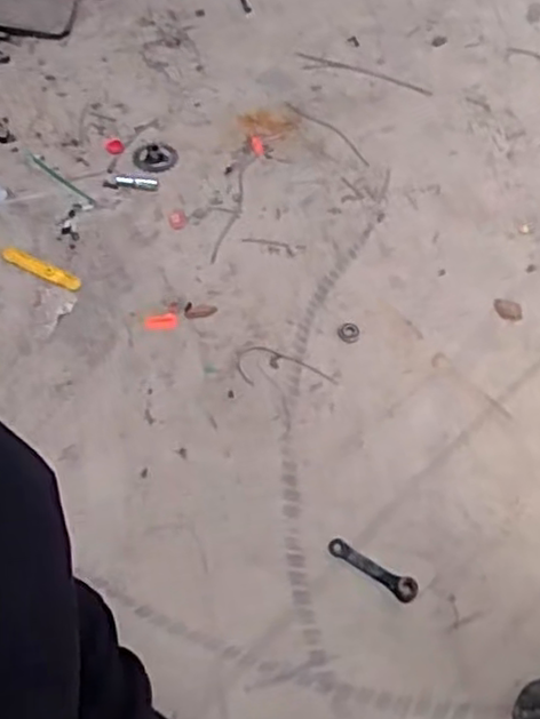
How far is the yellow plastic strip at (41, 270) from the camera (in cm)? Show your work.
Endpoints: (1, 251), (79, 288)
Actual span ≈ 14.9 cm
Span in pixels = √((79 - 1)² + (288 - 251)²) = 86 px
Focal length ≈ 760 px
Depth = focal length · actual span / span in pixels = 760 · 14.9 / 86 = 131.7 cm
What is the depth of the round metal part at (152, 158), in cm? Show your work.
Endpoints: (131, 157), (178, 157)
Actual span ≈ 9.2 cm
Span in pixels = 178 - 131 = 47 px
Depth = focal length · actual span / span in pixels = 760 · 9.2 / 47 = 148.8 cm
